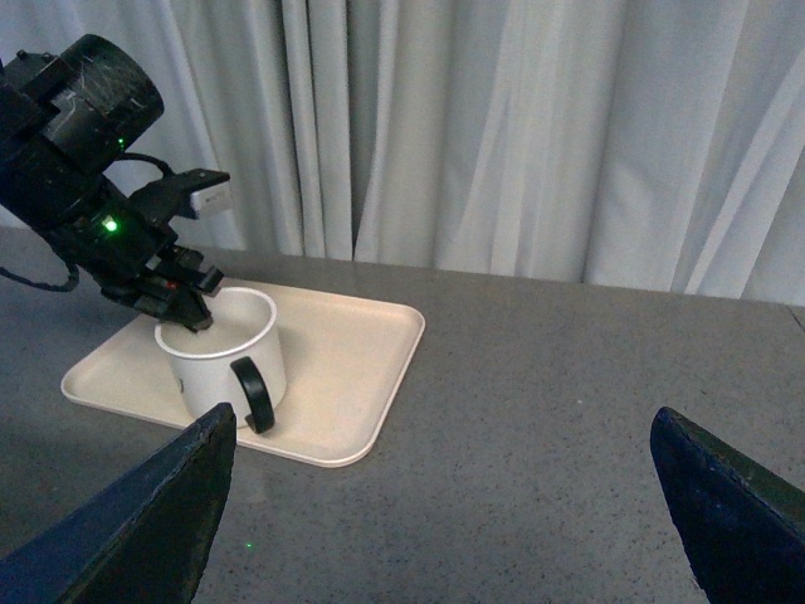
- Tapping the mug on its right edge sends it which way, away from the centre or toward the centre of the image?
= away from the centre
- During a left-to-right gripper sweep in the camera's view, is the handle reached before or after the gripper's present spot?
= before
